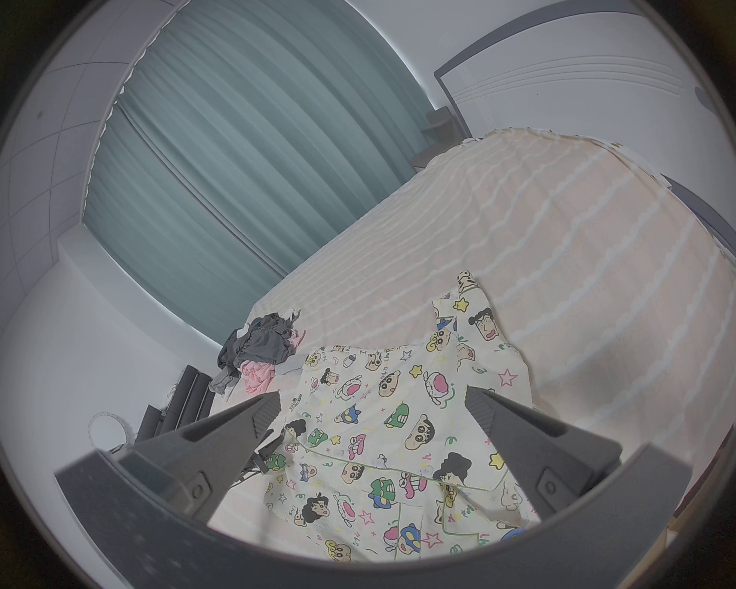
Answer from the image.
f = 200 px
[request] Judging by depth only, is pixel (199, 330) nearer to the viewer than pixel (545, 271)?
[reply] No.
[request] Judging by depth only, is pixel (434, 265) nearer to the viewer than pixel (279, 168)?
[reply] Yes.
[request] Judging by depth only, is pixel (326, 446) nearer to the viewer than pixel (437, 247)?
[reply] Yes.
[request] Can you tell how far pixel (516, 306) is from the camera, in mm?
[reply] 280 mm.
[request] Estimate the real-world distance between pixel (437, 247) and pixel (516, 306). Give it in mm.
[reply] 277 mm.
